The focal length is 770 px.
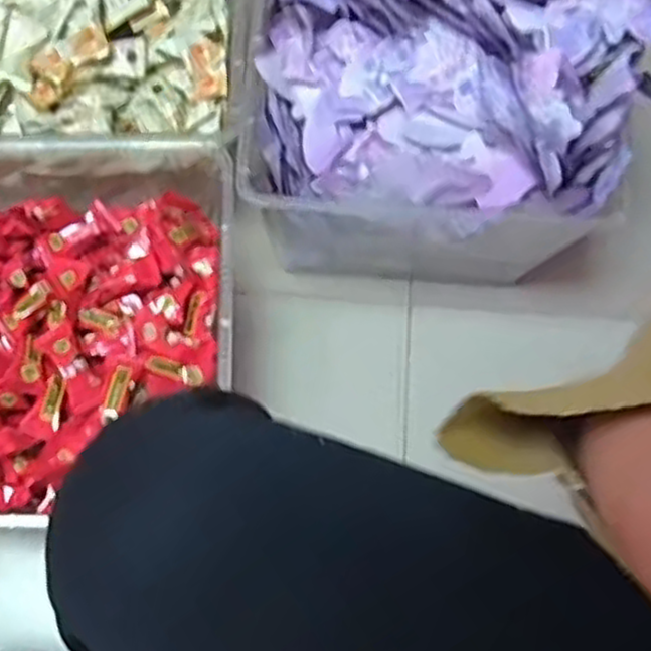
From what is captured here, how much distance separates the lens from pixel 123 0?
716 millimetres

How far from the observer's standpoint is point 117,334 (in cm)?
63.7

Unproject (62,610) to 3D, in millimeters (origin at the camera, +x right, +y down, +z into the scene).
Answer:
(-105, 114, 291)

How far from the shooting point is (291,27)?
679 mm

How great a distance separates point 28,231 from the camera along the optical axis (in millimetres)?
656

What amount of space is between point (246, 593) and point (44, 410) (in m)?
0.35

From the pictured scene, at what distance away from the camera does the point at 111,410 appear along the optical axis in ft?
1.94

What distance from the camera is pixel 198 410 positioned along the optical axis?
31.6cm

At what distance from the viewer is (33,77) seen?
70.9 centimetres

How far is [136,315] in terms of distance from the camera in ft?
2.10

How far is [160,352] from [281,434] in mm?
325

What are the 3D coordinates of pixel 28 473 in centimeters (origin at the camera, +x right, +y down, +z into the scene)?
(-22.7, 11.3, 55.9)

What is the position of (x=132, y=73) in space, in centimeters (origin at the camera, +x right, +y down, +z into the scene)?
(-18.5, -23.3, 72.6)

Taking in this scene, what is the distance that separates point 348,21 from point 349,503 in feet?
1.55

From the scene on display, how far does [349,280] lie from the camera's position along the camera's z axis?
80.7 cm
